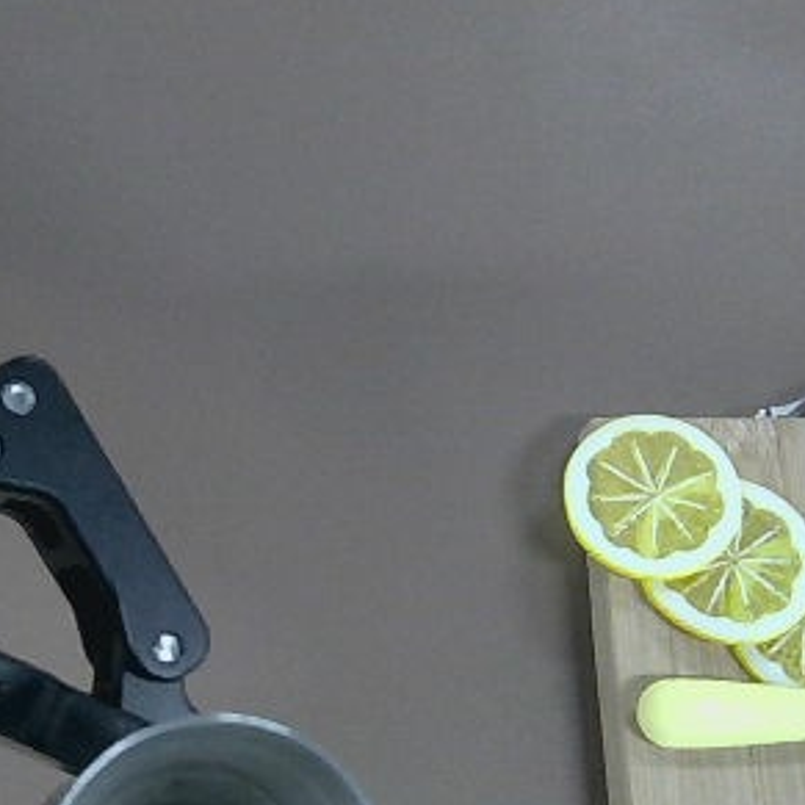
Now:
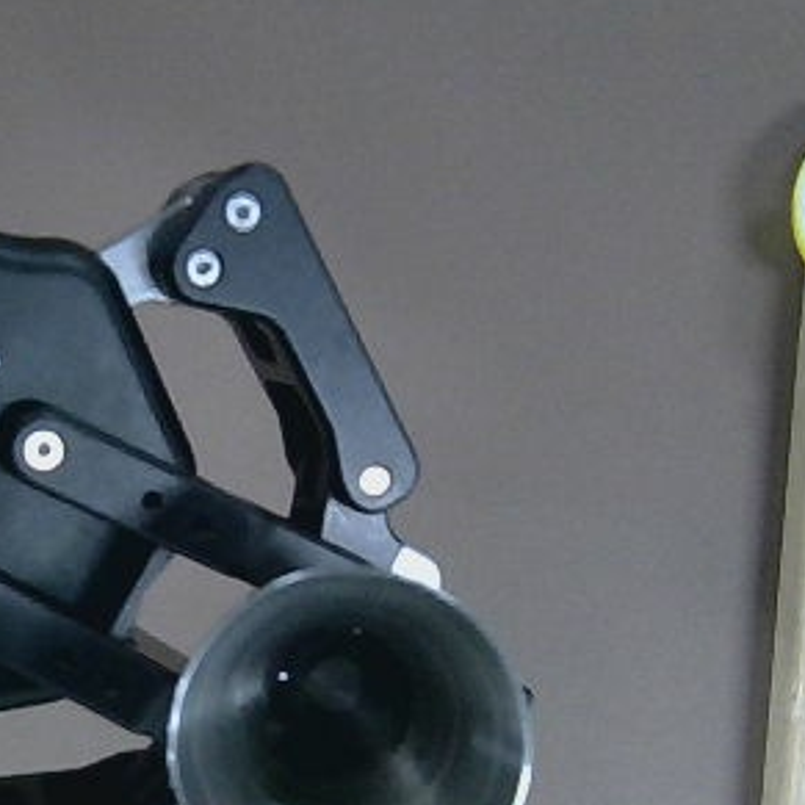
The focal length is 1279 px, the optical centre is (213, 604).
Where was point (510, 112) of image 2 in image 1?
[302, 434]
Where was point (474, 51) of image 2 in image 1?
[264, 384]
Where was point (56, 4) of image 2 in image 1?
out of view
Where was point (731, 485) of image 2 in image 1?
[552, 763]
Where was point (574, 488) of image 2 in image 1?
[402, 776]
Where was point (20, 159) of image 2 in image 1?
out of view
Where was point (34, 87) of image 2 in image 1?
out of view
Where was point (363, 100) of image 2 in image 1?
[167, 430]
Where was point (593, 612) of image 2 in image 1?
out of view
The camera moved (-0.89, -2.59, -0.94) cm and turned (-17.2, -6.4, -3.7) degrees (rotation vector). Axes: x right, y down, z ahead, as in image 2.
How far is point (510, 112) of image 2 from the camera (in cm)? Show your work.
Match in image 1: (302, 434)
Lens distortion: small
With the camera's turn undone = (302, 434) rotated by (17.2, 6.4, 3.7) degrees = (489, 20)
Disparity in y = 20 − 112 = -92 px
Pixels from centre = 20 − 604 = -584 px
Depth = (focal length × move down − pixels from centre × move ahead) / disparity = (1279 × (-2.59) − (-584) × (-0.94)) / (-92) = (-3312.61 − 548.96) / (-92) = -3861.57 / (-92) = 42.0 cm
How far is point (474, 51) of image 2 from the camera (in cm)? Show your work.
Match in image 1: (264, 384)
Lens distortion: small
With the camera's turn undone = (264, 384) rotated by (17.2, 6.4, 3.7) degrees = (452, -43)
Disparity in y = -43 − 51 = -94 px
Pixels from centre = -43 − 604 = -647 px
Depth = (focal length × move down − pixels from centre × move ahead) / disparity = (1279 × (-2.59) − (-647) × (-0.94)) / (-94) = (-3312.61 − 608.18) / (-94) = -3920.79 / (-94) = 41.7 cm
